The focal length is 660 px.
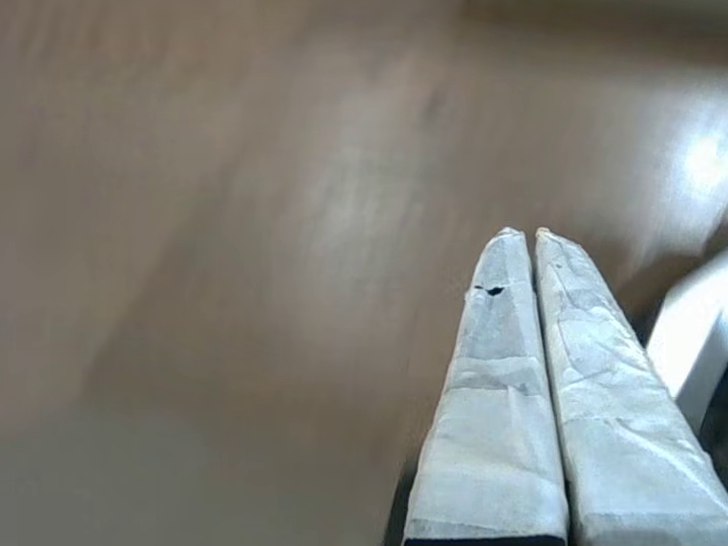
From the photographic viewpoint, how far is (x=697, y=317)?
66.4 cm

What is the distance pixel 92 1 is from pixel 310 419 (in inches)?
29.26

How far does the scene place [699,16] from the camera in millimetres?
853

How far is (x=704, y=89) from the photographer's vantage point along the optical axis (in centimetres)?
86.2

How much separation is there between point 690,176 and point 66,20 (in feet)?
3.270

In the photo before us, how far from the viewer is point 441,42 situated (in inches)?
37.98

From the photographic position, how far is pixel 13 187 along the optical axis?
119.6 centimetres

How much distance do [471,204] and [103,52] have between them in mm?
635

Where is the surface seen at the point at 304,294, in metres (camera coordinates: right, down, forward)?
(-0.088, 0.034, 1.057)

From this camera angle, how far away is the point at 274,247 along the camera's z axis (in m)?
1.066

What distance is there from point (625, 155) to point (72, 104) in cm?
87.5

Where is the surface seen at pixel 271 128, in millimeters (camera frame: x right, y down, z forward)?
(-136, -222, 1053)

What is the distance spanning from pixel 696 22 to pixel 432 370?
24.57 inches

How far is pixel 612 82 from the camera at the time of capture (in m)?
0.898

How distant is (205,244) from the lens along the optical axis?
110.1 cm

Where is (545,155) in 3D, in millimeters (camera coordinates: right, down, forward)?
(263, -171, 932)

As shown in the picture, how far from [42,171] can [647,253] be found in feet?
3.201

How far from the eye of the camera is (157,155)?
3.653ft
